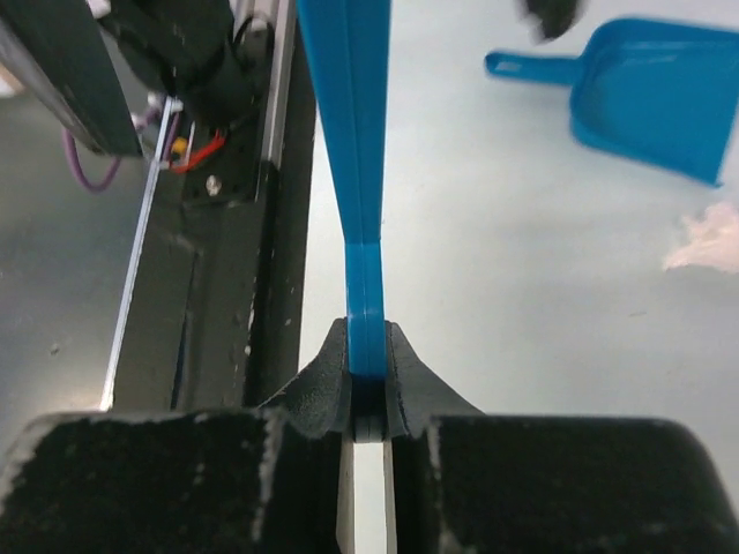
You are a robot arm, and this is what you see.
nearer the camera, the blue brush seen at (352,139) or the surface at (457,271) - The blue brush seen at (352,139).
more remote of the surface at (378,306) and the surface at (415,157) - The surface at (415,157).
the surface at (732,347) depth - 271 mm.
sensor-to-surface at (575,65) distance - 344 mm.
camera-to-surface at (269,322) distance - 359 mm.
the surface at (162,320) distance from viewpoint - 372 mm.
